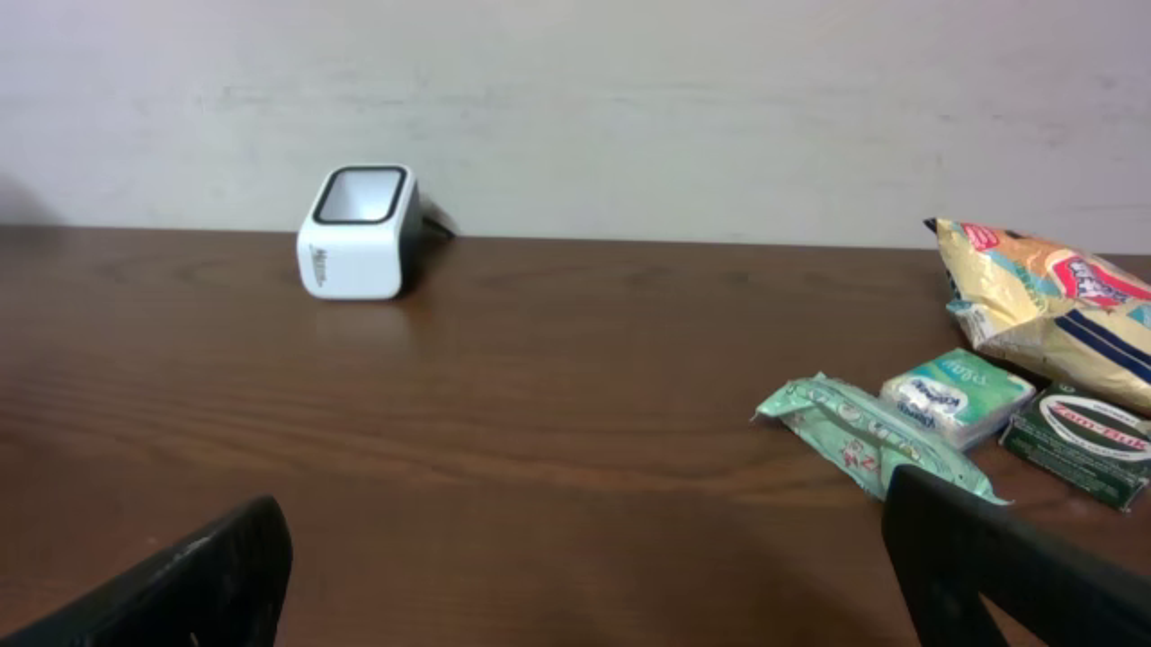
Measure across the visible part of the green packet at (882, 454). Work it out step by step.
Actual size: about 4.2 cm
Edge pixels: (863, 487), (905, 418)
Size in pixels = sqrt((905 - 863)^2 + (487 - 418)^2) = 81 px
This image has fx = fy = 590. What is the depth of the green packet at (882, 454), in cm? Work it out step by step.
Distance from the camera = focal length * actual size / size in pixels = 590 * 4.2 / 81 = 30.6 cm
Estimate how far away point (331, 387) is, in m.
0.40
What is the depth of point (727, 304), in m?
0.49
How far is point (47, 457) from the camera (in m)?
0.35
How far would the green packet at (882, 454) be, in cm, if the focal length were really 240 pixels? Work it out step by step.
Distance from the camera = focal length * actual size / size in pixels = 240 * 4.2 / 81 = 12.4 cm
